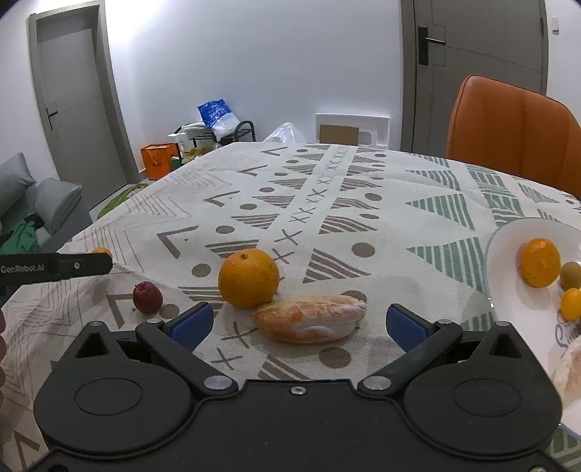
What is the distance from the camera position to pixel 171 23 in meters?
1.438

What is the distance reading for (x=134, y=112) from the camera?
207.5cm

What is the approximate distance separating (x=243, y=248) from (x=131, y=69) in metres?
2.733

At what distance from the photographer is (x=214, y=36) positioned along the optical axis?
4.719 ft

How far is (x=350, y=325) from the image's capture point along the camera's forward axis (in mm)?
154

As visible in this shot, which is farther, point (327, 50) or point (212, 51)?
point (212, 51)

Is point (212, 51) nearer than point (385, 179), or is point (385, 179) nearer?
point (385, 179)

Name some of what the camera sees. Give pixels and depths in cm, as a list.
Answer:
- small dark red fruit (147, 296): 17.7 cm
- white plate (508, 287): 15.0 cm
- orange chair (508, 123): 46.1 cm

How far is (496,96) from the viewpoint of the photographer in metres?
0.450

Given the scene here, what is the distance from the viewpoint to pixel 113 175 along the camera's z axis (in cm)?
218.9

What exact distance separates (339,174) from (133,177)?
2.671m

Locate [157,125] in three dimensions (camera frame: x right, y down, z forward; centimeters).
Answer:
(-129.5, -105.3, 209.0)

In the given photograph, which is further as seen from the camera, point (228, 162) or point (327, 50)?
point (327, 50)

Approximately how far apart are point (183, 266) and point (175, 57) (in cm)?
221.4

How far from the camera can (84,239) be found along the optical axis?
27.0 centimetres

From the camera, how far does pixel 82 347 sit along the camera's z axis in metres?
0.061

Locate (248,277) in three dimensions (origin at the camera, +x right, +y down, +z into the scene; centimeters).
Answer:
(-3.1, 2.3, 16.6)

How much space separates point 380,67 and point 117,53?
90.51 inches
